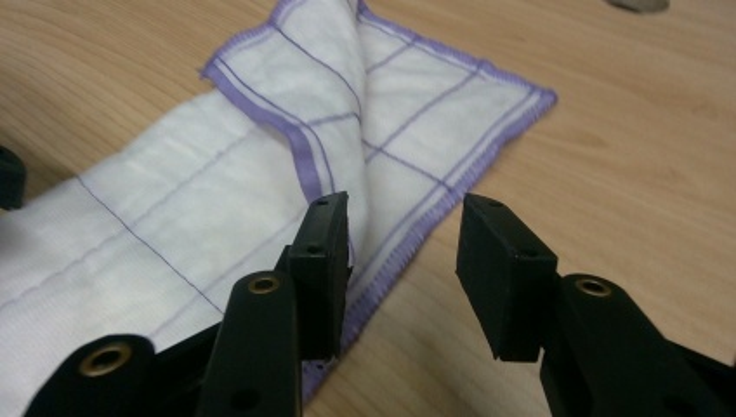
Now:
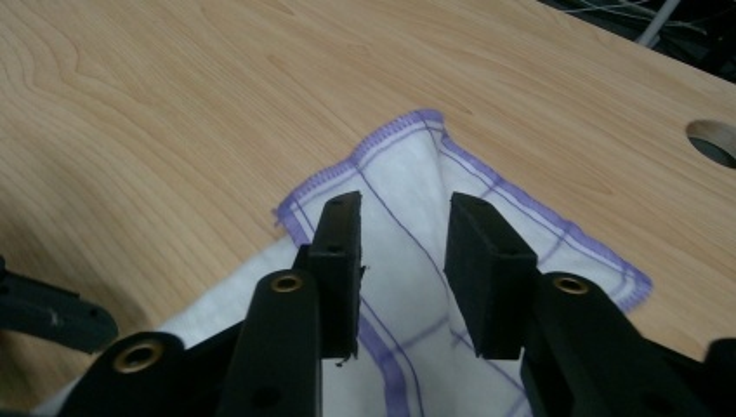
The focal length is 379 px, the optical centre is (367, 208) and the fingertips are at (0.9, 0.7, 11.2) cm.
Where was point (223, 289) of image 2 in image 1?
[153, 135]
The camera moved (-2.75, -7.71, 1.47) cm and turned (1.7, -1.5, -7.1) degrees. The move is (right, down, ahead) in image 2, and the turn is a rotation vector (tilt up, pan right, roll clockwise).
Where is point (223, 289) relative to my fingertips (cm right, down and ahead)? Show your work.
Same point in image 1: (153, 135)
Lens distortion: small
With the camera's turn undone = (153, 135) rotated by (-1.7, 1.5, 7.1) degrees = (177, 123)
Shift in y = 123 − 289 = -166 px
Pixels from centre = 123 − 208 = -85 px
Depth = (focal length × move down − pixels from centre × move ahead) ÷ shift = (379 × (-7.71) − (-85) × 1.47) ÷ (-166) = (-2922.09 − (-124.95)) ÷ (-166) = -2797.14 ÷ (-166) = 16.9 cm
Right of the camera = (x − centre x) × depth ÷ focal length = (223 − 367) × 16.9 ÷ 379 = -6.4 cm
Down from the camera = (y − centre y) × depth ÷ focal length = (289 − 208) × 16.9 ÷ 379 = 3.6 cm
From the fingertips = (right, down, depth) − fingertips = (-6.4, 3.6, 16.9) − (0.9, 0.7, 11.2) = (-7.3, 2.9, 5.7) cm
Between the fingers? no
